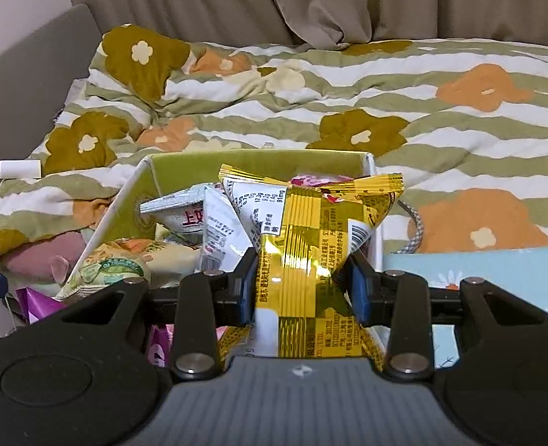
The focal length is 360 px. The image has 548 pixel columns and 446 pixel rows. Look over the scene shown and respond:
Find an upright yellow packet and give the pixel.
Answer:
(309, 222)

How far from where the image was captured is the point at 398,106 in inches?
34.16

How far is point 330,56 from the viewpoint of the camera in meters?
1.08

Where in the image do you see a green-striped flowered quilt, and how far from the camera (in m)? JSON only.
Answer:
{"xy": [466, 143], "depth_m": 0.723}

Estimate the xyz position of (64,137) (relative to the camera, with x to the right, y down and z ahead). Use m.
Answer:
(-0.651, -0.239, 0.972)

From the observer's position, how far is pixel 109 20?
4.384 feet

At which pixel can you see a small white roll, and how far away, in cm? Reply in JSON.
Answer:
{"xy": [18, 169], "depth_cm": 83.7}

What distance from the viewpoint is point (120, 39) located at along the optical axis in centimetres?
102.5

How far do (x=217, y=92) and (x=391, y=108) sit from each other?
0.52 m

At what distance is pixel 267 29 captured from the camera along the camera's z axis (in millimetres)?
1310

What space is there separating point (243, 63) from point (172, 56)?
0.25m

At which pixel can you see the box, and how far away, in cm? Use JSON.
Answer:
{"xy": [178, 173], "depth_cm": 40.1}

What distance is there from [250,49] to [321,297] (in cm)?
136.1

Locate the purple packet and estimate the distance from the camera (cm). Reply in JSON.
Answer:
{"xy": [34, 302], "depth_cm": 19.8}

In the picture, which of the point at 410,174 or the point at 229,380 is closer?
the point at 229,380

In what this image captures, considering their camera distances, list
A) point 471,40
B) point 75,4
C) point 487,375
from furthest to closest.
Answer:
1. point 75,4
2. point 471,40
3. point 487,375

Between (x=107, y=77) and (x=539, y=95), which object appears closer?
(x=539, y=95)

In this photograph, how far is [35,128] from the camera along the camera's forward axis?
1069 millimetres

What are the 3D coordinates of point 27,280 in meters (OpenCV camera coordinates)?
(-0.646, 0.173, 0.791)

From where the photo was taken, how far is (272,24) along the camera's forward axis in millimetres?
1286

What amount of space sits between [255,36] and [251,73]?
1.425 feet

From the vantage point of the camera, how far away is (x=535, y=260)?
0.34 metres
